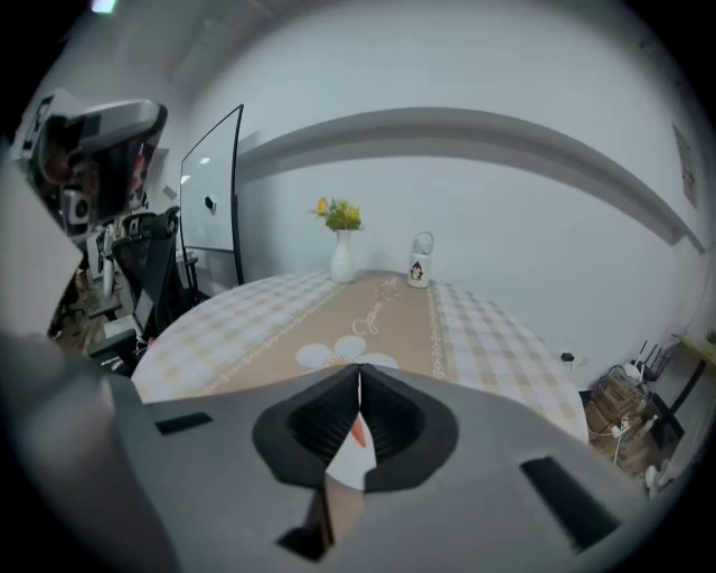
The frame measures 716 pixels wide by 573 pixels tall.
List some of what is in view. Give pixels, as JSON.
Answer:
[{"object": "shrimp", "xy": [356, 431]}, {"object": "plate", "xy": [345, 469]}]

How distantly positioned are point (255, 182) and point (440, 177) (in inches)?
50.43

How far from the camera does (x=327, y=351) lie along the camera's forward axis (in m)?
0.297

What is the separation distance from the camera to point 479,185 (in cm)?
59.6

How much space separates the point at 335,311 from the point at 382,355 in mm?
196

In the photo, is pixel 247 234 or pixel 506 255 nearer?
pixel 506 255

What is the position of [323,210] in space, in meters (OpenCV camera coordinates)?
(-0.120, -0.251, 0.547)

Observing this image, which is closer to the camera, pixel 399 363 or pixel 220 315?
pixel 399 363

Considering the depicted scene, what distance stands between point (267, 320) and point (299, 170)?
3.190ft

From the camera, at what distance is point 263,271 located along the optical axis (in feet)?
4.219

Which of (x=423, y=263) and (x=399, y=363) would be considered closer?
(x=399, y=363)

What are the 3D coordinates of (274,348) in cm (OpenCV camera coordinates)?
(-16.1, 12.4, 29.2)

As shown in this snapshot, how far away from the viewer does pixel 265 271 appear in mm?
1274

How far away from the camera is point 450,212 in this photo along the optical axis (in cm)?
68.5

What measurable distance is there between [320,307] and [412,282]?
1.241ft

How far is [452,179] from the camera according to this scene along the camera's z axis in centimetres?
63.5

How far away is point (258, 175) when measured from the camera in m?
1.041

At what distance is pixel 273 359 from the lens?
0.864 ft
